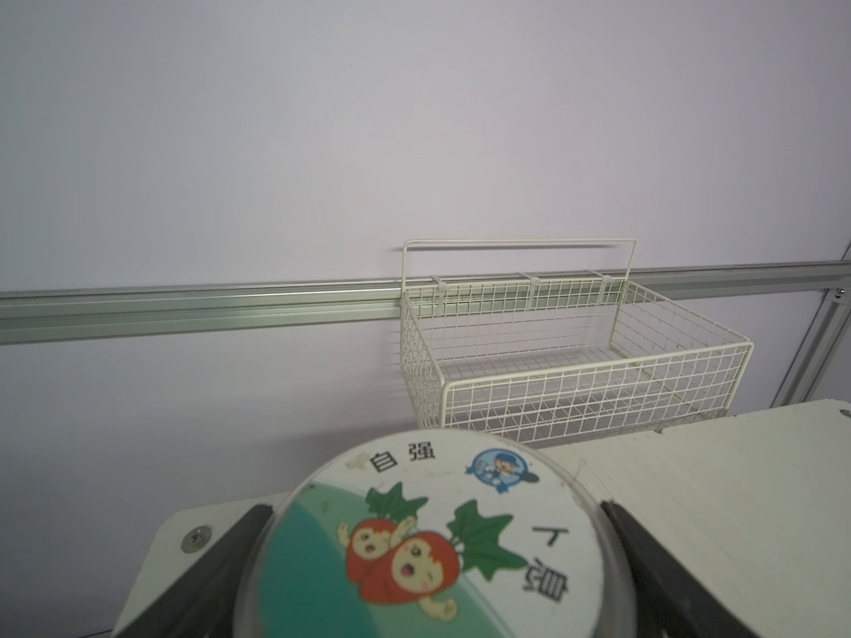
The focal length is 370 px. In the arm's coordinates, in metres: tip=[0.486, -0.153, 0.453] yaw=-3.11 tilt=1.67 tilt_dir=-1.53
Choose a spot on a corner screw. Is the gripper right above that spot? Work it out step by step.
Corner screw: at (197, 538)
Going straight down, the gripper lands at: (439, 525)
Error right in the image ≈ -0.110 m
Error up in the image ≈ 0.057 m (as if seen from straight overhead; perspective puts the point's pixel below the landing spot)
Image right, in the arm's axes = (cos(yaw), sin(yaw)) = (cos(-3.11), sin(-3.11)) = (-1.000, -0.032)
Image up, in the arm's axes = (-sin(yaw), cos(yaw)) = (0.032, -1.000)
Move = error right × image right + error up × image up = -0.110 × (-1.000, -0.032) + 0.057 × (0.032, -1.000) = (0.112, -0.053) m
Goal = tip + move = (0.486, -0.153) + (0.112, -0.053) = (0.598, -0.206) m
Distance to move = √(0.112² + (-0.053)²) = 0.124 m
Lined up (within 0.02 m)? 0.124 ≥ 0.02, so no
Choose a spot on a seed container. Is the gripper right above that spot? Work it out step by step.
Seed container: at (433, 538)
Going straight down, the gripper lands at: (439, 525)
Error right in the image ≈ -0.001 m
Error up in the image ≈ -0.015 m
Image right, in the arm's axes = (cos(yaw), sin(yaw)) = (cos(-3.11), sin(-3.11)) = (-1.000, -0.032)
Image up, in the arm's axes = (-sin(yaw), cos(yaw)) = (0.032, -1.000)
Move = error right × image right + error up × image up = -0.001 × (-1.000, -0.032) + (-0.015) × (0.032, -1.000) = (0.001, 0.015) m
Goal = tip + move = (0.486, -0.153) + (0.001, 0.015) = (0.487, -0.138) m
Distance to move = √(0.001² + 0.015²) = 0.015 m
Lined up (within 0.02 m)? 0.015 < 0.02, so yes
